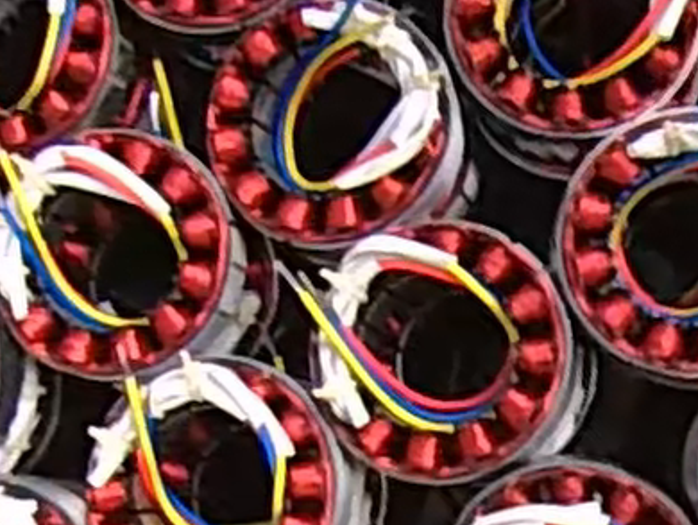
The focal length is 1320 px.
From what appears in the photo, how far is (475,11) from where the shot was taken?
453mm

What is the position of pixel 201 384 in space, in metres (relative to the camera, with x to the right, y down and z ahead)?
(-0.049, 0.040, 0.434)

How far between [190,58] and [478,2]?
12.4 centimetres

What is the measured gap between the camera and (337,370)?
17.36 inches

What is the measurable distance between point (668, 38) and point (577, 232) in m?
0.07

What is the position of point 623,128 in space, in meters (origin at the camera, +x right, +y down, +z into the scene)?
(0.093, -0.045, 0.448)

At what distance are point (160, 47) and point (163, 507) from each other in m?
0.17

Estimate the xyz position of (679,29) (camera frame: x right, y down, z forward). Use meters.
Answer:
(0.111, -0.078, 0.449)

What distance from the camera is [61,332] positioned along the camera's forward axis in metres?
0.46

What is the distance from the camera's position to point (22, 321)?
455mm

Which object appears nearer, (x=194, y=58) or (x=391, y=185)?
(x=391, y=185)

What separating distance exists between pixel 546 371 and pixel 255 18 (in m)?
0.16

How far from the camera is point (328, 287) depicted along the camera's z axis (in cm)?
43.9

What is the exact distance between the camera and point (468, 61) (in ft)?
1.48

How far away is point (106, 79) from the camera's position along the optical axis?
0.48m

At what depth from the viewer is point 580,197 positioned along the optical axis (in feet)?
1.44

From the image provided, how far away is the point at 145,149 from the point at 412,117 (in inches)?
3.73

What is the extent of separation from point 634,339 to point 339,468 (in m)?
0.11

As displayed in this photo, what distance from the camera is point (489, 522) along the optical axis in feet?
1.36

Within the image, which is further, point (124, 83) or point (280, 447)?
point (124, 83)
